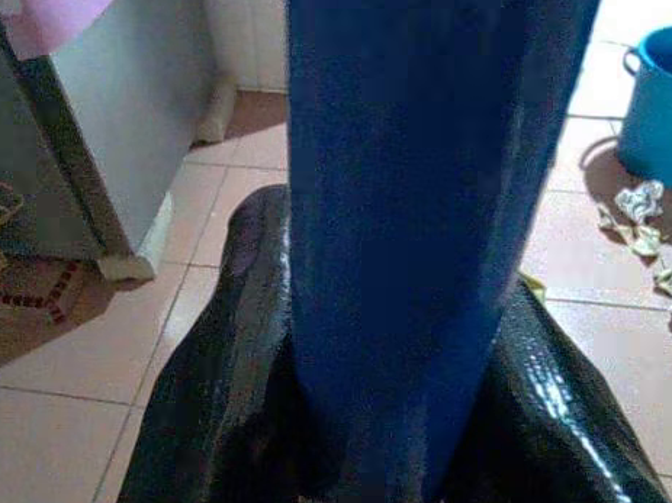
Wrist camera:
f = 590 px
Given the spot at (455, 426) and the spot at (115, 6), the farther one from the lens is the spot at (115, 6).
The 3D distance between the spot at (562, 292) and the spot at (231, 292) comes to 106.4 centimetres.
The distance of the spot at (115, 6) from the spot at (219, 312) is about 93.6 centimetres.
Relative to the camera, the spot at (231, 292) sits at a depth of 6.8 centimetres.
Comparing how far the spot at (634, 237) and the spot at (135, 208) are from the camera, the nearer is the spot at (135, 208).
